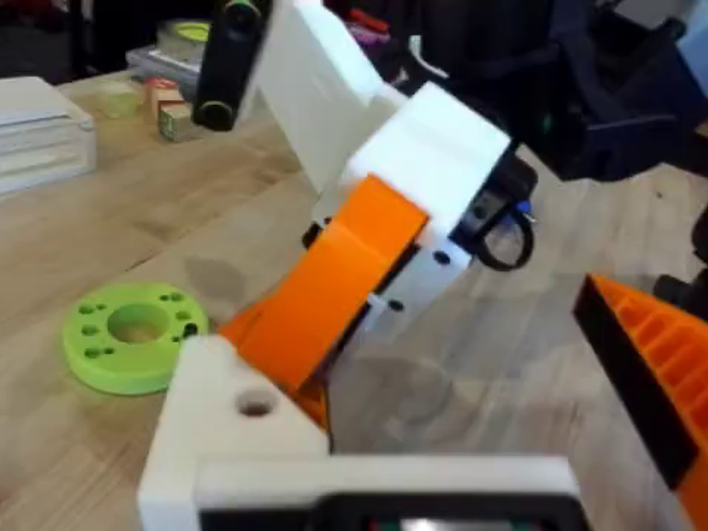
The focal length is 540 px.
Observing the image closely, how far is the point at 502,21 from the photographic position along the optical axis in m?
0.247

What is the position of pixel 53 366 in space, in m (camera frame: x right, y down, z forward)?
(-0.185, 0.062, 0.322)

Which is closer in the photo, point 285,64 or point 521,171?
point 521,171

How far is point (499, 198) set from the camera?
200 millimetres

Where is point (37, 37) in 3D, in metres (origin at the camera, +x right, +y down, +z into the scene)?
(-1.822, -1.312, 3.018)

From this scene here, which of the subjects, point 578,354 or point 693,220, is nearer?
point 578,354

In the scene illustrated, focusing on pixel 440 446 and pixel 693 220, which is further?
pixel 693 220

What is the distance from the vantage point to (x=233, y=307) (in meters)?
0.399

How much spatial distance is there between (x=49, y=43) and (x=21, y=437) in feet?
11.120

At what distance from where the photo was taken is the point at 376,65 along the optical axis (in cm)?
82.7

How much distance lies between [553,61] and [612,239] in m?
0.410

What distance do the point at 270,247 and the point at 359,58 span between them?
258mm

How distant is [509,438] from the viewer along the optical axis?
0.361 m

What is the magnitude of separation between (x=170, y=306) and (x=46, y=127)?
0.785 ft

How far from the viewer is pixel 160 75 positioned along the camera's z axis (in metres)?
0.669

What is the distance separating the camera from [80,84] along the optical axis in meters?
0.648

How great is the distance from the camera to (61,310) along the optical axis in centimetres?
35.8

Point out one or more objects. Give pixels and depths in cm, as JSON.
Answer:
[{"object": "holder", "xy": [95, 348], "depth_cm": 31.8}]
